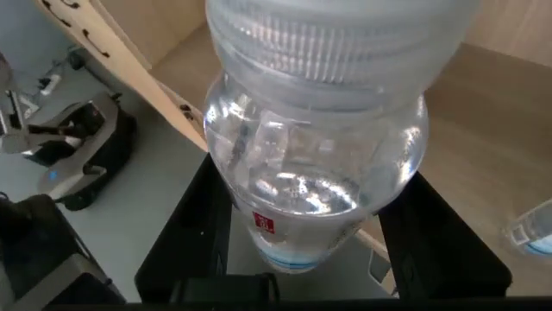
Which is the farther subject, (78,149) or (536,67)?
(78,149)

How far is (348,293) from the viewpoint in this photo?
3.192 ft

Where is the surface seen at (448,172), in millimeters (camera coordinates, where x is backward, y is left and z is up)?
(-488, -305, -31)

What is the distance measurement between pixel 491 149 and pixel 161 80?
80.0 centimetres

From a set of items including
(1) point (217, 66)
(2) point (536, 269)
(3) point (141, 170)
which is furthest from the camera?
(3) point (141, 170)

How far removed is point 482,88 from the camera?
496 millimetres

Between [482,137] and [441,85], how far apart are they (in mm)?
120

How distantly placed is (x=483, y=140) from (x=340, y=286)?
0.728 metres

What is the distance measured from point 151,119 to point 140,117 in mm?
108

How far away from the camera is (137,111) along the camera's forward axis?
1838 millimetres

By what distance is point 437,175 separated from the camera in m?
0.492

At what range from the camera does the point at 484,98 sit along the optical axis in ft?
1.603

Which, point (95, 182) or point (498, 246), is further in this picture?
point (95, 182)

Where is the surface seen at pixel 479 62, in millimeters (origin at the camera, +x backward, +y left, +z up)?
(-512, -379, 170)

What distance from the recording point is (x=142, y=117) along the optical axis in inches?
70.62

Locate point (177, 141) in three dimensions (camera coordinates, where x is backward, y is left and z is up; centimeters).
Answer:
(-159.0, 55.6, 7.6)

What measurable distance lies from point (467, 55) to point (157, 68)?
0.788 metres

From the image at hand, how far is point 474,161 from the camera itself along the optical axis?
0.480 meters

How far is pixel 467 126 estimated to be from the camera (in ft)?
1.613

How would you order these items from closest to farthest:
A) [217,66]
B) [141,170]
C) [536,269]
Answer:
[536,269]
[217,66]
[141,170]

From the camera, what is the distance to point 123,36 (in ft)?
2.422

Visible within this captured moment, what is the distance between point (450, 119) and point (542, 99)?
0.434 feet

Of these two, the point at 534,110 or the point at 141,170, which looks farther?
the point at 141,170
